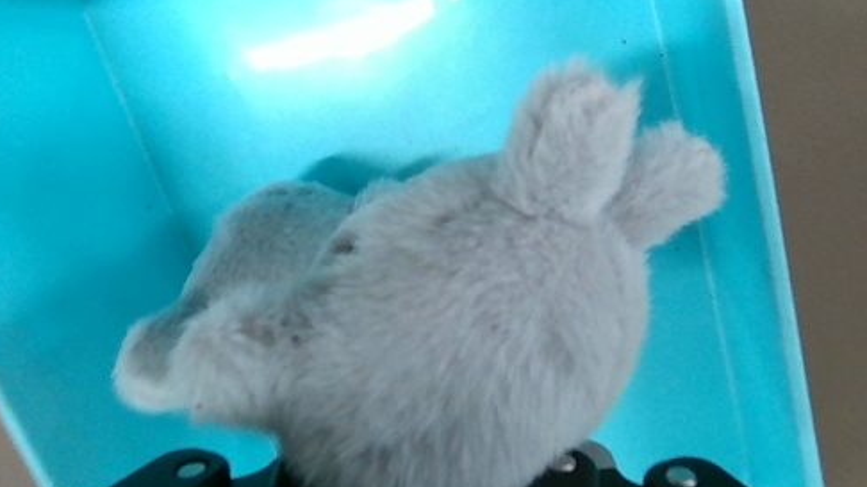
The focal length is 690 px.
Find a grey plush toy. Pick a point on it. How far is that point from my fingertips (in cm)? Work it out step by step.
Where the fingertips would meet: at (460, 434), depth ~ 16.4 cm
Grey plush toy: at (436, 329), depth ~ 10.8 cm
Ahead = object depth - fingertip depth = 10.8 - 16.4 = -5.6 cm
Right of the fingertips ~ 0.0 cm
Down from the fingertips ~ -3.8 cm
Distance = sqrt(ahead**2 + right**2 + down**2) = sqrt((-5.6)**2 + 0.0**2 + (-3.8)**2) = 6.8 cm
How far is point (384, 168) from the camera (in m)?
0.28
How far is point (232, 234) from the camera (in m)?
0.24
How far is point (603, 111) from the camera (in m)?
0.12
